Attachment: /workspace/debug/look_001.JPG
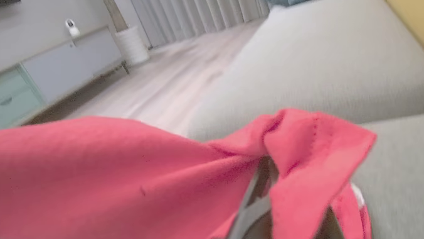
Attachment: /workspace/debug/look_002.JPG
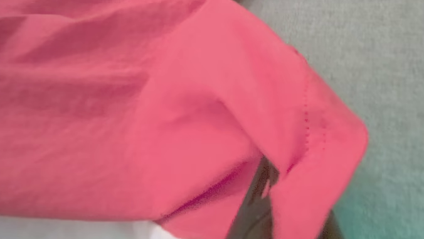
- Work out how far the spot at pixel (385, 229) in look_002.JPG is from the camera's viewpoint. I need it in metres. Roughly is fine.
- 0.1 m
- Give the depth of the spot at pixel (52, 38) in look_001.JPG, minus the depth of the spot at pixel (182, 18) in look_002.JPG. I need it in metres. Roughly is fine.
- 2.9 m
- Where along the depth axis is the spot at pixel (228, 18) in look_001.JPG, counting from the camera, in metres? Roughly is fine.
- 3.8 m
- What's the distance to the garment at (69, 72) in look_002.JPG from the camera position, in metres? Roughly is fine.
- 0.2 m
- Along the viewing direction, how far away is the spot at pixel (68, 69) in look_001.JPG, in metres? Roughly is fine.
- 2.7 m
